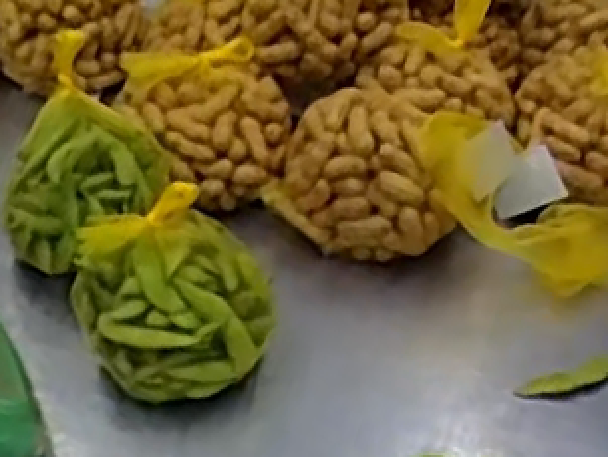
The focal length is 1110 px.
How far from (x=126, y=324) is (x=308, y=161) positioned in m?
0.17

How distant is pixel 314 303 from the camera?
2.351 feet

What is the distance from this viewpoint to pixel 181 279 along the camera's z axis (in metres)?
0.62

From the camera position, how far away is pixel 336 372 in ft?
2.25

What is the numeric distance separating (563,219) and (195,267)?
0.26 meters

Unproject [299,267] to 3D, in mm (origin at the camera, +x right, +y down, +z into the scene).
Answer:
(-3, 26, 743)

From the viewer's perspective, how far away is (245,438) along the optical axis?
2.102ft

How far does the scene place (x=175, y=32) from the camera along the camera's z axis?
84.4cm

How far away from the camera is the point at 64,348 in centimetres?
67.5

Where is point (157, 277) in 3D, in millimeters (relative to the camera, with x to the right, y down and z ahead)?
(-78, 27, 610)

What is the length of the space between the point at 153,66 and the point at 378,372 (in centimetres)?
25.7

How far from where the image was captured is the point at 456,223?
721 mm

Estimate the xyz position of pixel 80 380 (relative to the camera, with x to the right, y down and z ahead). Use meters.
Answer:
(-0.130, 0.090, 0.662)

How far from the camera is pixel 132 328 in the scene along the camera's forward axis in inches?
24.06

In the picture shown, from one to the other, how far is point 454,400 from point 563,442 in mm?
71

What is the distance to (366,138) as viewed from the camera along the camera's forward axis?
2.282 feet

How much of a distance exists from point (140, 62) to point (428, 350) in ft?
0.90

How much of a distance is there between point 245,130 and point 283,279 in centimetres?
10.8
